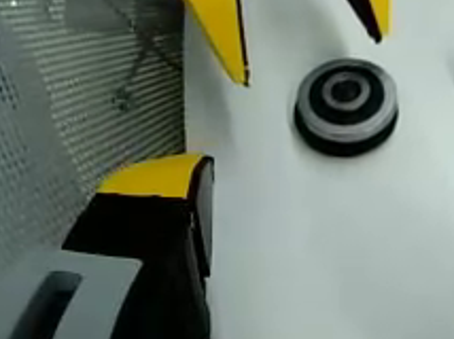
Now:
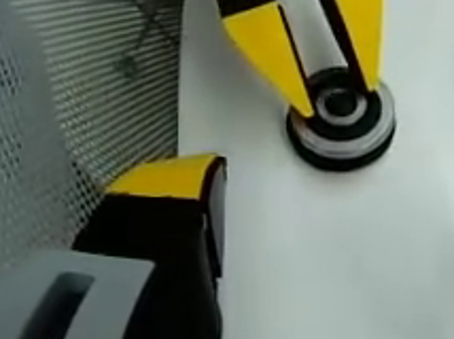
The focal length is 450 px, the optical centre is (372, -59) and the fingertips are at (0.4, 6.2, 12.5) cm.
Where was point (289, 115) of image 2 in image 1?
[296, 100]
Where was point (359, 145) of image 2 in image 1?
[363, 129]
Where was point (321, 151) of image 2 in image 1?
[326, 135]
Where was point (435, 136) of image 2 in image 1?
[431, 122]
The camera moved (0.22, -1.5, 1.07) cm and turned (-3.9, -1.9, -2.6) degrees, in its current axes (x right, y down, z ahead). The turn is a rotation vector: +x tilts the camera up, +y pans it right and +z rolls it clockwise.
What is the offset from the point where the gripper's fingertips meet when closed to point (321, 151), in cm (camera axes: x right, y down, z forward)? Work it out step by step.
Match in image 1: (326, 135)
Lens distortion: large, but it has little effect on this depth
With the camera's turn undone = (326, 135) rotated by (3.9, 1.9, 2.6) degrees = (334, 97)
Disparity in y = 97 − 151 = -54 px
Pixels from centre = 97 − (-59) = 156 px
Depth = (focal length × move down − pixels from centre × move ahead) / disparity = (450 × (-1.5) − 156 × 1.07) / (-54) = (-675 − 166.92) / (-54) = -841.92 / (-54) = 15.6 cm
Right of the camera ≈ -1.9 cm
Down from the camera ≈ 7.9 cm
Offset = (right, down, depth) − fingertips = (-1.9, 7.9, 15.6) − (0.4, 6.2, 12.5) = (-2.3, 1.7, 3.1) cm
Would the fingertips close on that exact spot? no
